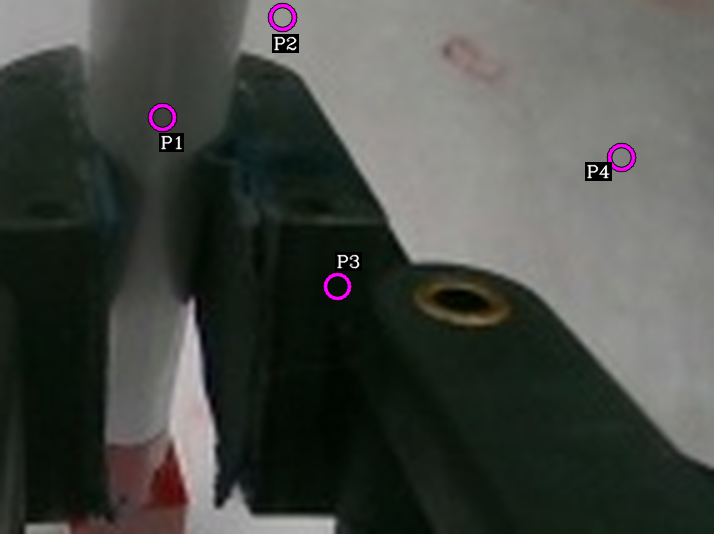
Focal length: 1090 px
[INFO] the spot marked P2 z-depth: 0.240 metres
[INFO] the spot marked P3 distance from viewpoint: 0.070 metres
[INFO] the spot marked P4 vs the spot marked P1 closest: the spot marked P1
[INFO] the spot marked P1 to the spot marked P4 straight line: 0.165 metres
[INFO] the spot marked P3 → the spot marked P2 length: 0.179 metres
